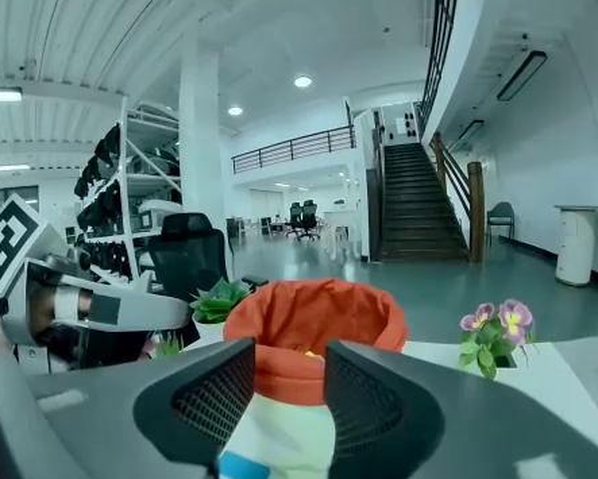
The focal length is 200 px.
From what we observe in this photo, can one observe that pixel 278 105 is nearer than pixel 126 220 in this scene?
No

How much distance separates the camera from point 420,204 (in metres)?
3.044

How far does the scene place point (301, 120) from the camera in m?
5.261

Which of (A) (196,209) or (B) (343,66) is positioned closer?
(A) (196,209)

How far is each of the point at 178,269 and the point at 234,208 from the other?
466.5cm

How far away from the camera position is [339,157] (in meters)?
5.091

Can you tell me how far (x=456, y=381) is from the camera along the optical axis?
1.90 inches

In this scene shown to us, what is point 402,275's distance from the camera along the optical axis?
220.9 cm

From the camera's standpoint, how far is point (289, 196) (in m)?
5.604

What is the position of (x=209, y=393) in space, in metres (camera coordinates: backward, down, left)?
(-0.061, 0.057, 0.032)

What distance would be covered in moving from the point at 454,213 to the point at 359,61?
149.45 inches

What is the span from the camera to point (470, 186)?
2.002 metres

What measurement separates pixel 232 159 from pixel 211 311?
6417 millimetres

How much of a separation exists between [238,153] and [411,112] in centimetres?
508.5

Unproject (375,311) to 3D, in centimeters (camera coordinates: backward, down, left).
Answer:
(-22.4, 8.4, -9.0)

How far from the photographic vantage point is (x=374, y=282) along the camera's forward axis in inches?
83.67

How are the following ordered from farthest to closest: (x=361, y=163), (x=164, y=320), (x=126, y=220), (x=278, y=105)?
(x=278, y=105) → (x=361, y=163) → (x=126, y=220) → (x=164, y=320)

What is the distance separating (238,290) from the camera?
0.426 metres

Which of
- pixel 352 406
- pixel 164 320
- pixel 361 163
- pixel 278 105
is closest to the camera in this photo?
pixel 352 406

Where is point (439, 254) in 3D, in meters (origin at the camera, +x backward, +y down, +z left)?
(-2.379, 0.190, -1.836)

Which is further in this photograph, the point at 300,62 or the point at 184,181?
the point at 300,62

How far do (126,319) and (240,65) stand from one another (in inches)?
196.43

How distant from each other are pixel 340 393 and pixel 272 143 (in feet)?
20.506
